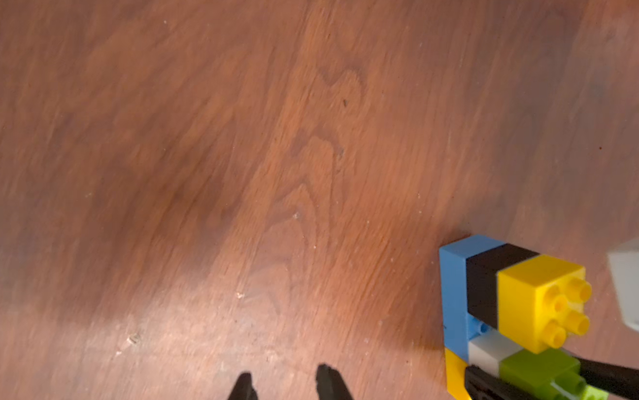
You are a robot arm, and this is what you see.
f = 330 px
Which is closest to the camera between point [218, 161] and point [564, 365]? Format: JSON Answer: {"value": "point [218, 161]"}
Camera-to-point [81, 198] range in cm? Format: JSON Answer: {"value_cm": 11.0}
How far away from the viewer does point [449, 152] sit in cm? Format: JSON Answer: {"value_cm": 19.0}
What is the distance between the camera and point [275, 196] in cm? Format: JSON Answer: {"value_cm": 14.4}
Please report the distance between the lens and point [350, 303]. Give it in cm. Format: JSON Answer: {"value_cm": 17.4}
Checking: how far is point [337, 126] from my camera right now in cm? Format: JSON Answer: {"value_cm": 15.4}
